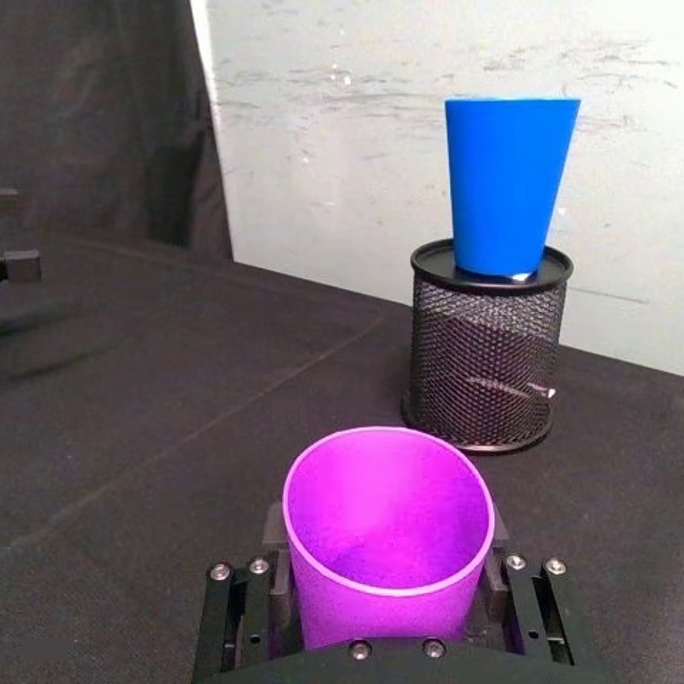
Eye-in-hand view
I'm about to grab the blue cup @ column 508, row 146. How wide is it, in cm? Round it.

5 centimeters

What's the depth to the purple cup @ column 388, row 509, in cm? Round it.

17 centimeters

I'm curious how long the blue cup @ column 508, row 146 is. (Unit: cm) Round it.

8 centimeters

